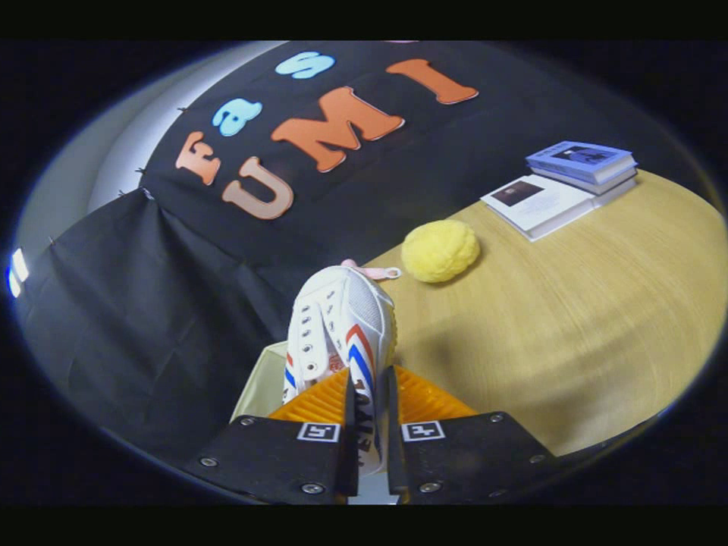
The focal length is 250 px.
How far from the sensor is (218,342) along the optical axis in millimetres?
869

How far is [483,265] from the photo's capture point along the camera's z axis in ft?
1.33

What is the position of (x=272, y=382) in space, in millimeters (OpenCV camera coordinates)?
(-155, 208, 359)

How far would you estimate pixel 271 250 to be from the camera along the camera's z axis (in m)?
0.95

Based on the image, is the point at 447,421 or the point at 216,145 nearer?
the point at 447,421

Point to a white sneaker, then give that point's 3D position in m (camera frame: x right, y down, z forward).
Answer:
[335,326], at (-0.017, 0.036, 0.143)

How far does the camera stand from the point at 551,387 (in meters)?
0.17

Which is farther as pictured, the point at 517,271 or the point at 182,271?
the point at 182,271

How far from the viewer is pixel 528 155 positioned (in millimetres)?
527

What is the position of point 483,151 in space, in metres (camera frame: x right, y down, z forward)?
(0.336, -0.405, 0.572)

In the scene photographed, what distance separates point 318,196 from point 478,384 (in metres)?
0.73

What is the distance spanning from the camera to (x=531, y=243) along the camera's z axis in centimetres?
34.5

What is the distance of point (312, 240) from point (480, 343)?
733mm

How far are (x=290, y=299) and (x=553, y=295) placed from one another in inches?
43.34

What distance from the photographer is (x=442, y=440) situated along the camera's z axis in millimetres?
57

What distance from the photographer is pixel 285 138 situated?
626mm

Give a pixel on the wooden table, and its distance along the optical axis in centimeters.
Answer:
[578, 334], 18.6 centimeters

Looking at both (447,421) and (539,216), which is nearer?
(447,421)

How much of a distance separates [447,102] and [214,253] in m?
1.10

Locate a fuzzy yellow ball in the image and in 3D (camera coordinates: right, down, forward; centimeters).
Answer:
(440, 250), at (12.2, -4.2, 38.6)
